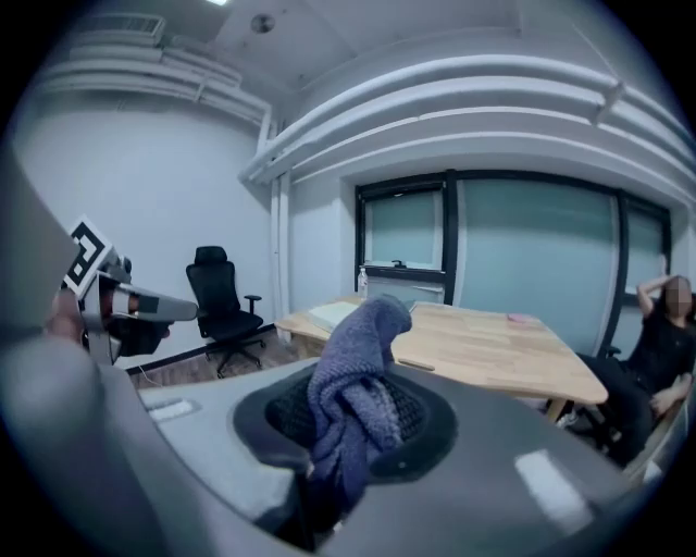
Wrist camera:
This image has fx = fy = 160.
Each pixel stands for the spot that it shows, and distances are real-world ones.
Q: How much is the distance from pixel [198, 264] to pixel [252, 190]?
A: 110.6 centimeters.
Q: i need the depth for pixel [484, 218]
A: 109.2 centimeters.
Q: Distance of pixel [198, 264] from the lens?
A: 130.1 centimeters.
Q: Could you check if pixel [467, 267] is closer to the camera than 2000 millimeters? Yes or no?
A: Yes.
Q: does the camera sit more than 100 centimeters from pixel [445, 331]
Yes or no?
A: No.
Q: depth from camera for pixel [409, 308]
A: 89.9 centimeters.
